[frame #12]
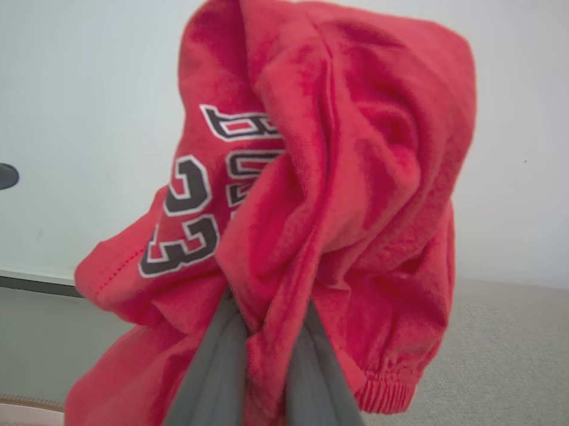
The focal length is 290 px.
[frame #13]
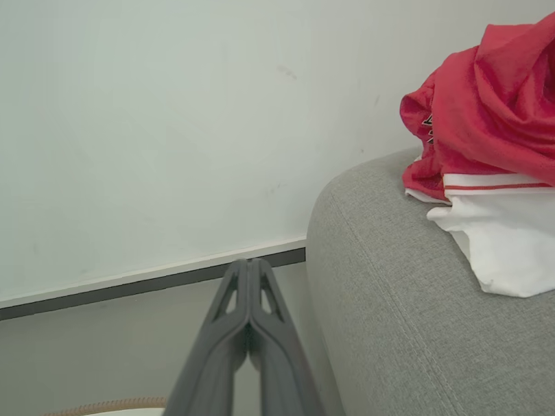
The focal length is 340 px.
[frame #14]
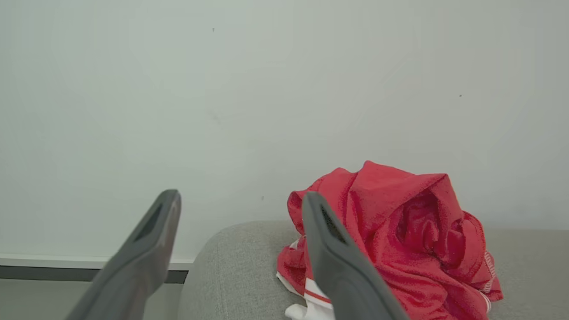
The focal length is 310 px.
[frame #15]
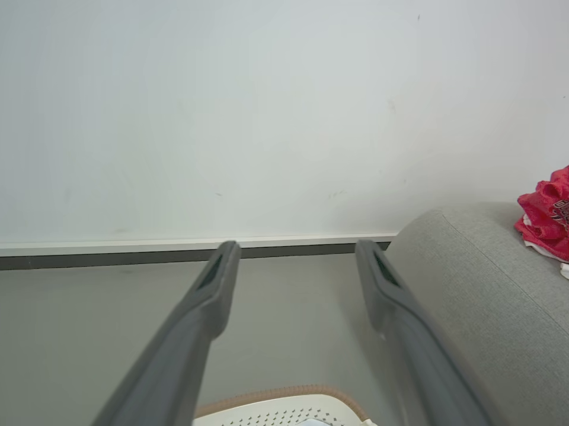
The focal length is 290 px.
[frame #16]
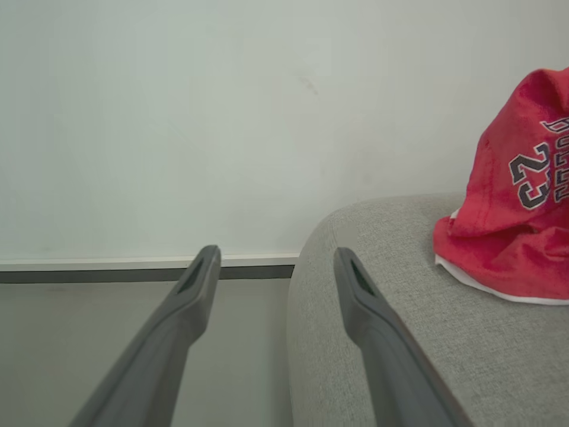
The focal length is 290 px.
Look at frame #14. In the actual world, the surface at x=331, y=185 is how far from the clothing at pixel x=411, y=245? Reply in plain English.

About 93 mm, straight-line.

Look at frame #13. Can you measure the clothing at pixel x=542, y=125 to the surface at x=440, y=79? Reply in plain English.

Just about 99 mm.

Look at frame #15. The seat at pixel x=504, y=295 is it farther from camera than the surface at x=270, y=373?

nope

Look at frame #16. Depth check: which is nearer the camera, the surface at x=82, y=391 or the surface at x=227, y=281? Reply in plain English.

It looks like the surface at x=82, y=391 is nearer.

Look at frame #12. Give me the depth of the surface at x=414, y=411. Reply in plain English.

I'd say 258 mm.

